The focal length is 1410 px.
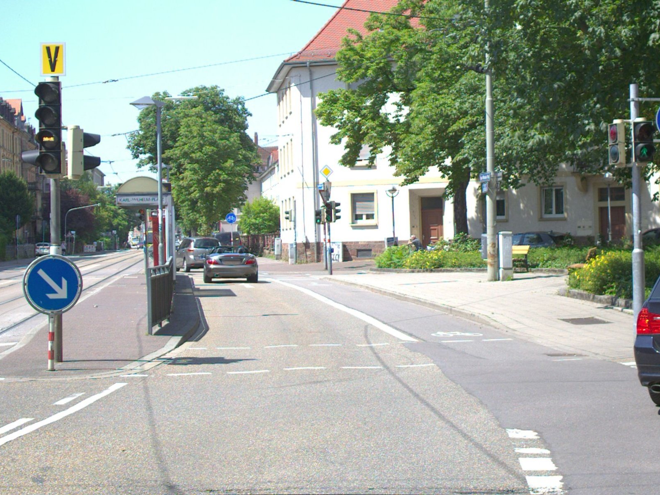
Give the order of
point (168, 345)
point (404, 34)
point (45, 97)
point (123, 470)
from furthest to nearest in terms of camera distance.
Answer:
1. point (404, 34)
2. point (168, 345)
3. point (45, 97)
4. point (123, 470)

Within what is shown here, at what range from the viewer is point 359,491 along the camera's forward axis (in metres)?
8.61

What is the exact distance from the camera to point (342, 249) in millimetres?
58773

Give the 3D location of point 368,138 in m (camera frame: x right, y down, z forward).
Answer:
(1.75, -4.95, 64.48)

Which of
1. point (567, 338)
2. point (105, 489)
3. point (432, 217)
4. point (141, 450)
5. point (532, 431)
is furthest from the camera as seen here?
point (432, 217)

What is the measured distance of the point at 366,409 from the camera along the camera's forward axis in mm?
12501

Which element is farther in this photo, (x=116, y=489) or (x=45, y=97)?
(x=45, y=97)

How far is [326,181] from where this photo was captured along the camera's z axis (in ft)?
237

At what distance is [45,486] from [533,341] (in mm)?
13624

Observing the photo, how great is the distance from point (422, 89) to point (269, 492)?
187 feet

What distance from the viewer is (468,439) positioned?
10.7 meters

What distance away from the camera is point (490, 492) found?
8.60m

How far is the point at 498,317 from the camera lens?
25.3m

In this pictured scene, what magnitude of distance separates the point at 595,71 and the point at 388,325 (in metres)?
5.66

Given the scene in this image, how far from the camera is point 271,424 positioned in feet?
38.1

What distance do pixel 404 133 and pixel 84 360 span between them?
47774 mm

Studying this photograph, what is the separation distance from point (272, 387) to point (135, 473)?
5218mm

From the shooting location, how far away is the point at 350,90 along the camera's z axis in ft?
235

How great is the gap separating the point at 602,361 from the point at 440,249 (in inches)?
1634

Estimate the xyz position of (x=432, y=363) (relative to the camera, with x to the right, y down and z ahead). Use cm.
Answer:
(127, 143, 1752)

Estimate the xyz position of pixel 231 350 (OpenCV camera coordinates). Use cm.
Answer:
(-137, 142, 1959)

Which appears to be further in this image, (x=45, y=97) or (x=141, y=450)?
(x=45, y=97)
